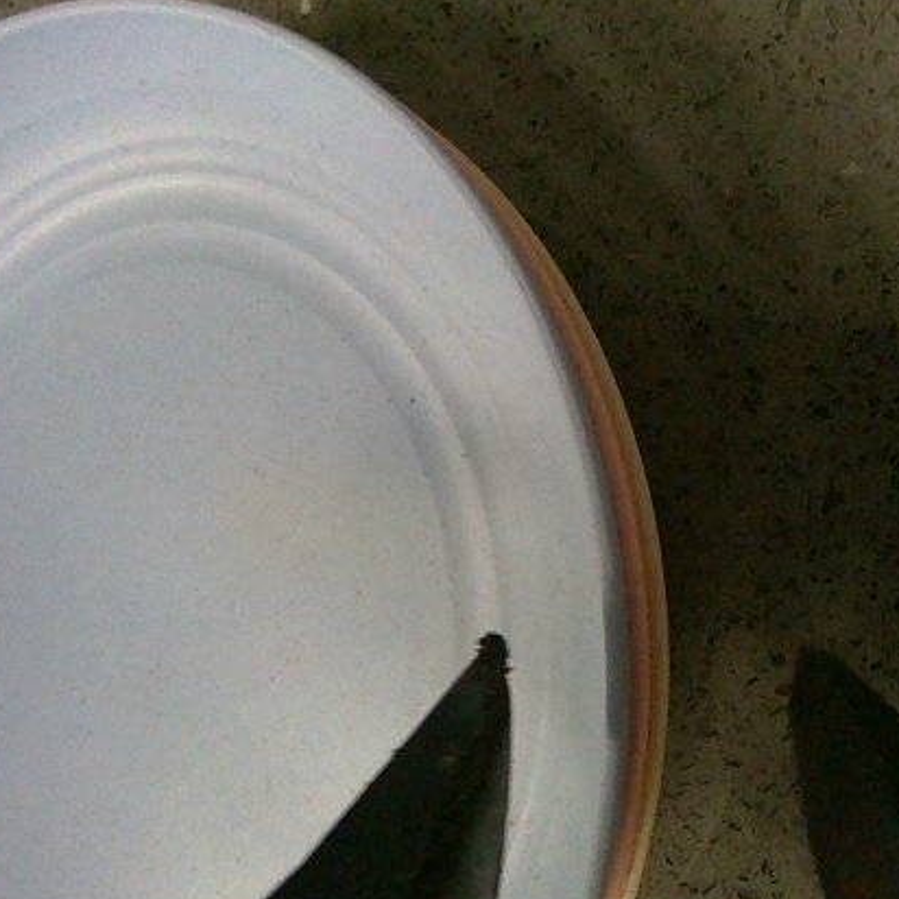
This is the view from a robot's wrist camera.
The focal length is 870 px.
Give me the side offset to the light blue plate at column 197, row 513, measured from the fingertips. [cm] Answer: left 7.8
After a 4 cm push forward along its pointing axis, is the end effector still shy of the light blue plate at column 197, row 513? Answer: Yes.
